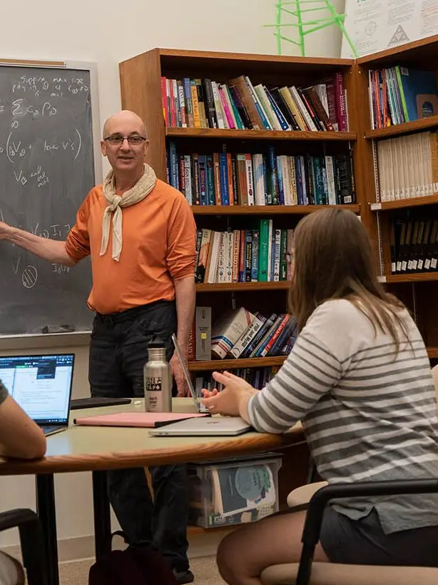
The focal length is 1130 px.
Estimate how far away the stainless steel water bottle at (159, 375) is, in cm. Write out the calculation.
Opposite edges: (157, 338), (157, 412)
Real size: about 19.9 cm
Size in pixels = 412 - 338 = 74 px
Distance = focal length * real size / size in pixels = 1130 * 19.9 / 74 = 303.9 cm
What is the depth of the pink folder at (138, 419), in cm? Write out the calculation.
Opposite edges: (76, 418), (193, 417)
Real size: about 29.7 cm
Size in pixels = sqrt((193 - 76)^2 + (418 - 417)^2) = 117 px
Distance = focal length * real size / size in pixels = 1130 * 29.7 / 117 = 286.8 cm
